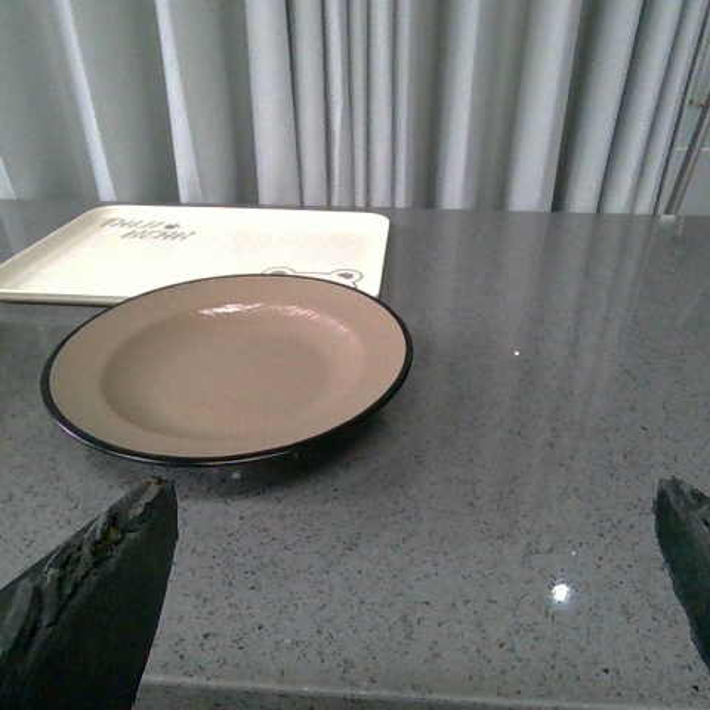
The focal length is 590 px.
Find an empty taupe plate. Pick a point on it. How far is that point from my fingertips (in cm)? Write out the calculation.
Where the fingertips would meet: at (402, 494), depth ~ 10.0 cm
Empty taupe plate: at (370, 318), depth ~ 41.7 cm
Forward = object depth - fingertip depth = 41.7 - 10.0 = 31.7 cm
Right of the fingertips ~ 0.2 cm
Down from the fingertips ~ -5.3 cm
Total distance = sqrt(forward**2 + right**2 + down**2) = sqrt(31.7**2 + 0.2**2 + (-5.3)**2) = 32.1 cm
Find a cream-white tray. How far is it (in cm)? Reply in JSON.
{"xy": [176, 244], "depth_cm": 67.1}
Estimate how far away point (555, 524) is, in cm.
30.8
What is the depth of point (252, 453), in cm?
28.8
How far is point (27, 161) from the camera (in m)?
0.823
